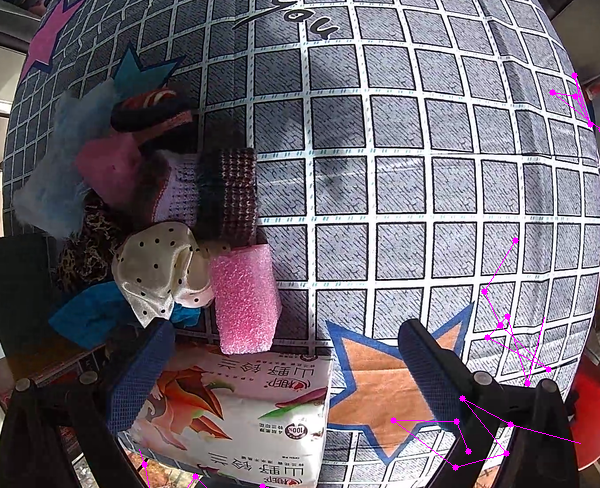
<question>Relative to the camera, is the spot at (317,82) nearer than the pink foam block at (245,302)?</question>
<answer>No</answer>
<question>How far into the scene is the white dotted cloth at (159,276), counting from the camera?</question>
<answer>About 12.3 cm</answer>
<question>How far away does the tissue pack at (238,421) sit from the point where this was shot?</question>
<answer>About 12.7 cm</answer>
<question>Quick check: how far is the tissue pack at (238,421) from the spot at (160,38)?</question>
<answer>About 30.3 cm</answer>
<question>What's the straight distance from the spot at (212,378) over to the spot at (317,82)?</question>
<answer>About 20.1 cm</answer>
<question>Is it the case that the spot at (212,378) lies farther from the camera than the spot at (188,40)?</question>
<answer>No</answer>
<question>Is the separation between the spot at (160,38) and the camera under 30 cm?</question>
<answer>Yes</answer>
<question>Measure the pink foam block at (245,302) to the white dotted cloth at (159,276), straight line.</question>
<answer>About 4.8 cm</answer>
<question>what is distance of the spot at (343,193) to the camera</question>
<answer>About 16.8 cm</answer>
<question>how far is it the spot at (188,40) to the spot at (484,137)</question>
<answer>About 24.3 cm</answer>
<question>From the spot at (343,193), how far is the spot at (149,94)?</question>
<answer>About 15.1 cm</answer>
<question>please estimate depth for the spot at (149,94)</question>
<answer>About 14.7 cm</answer>
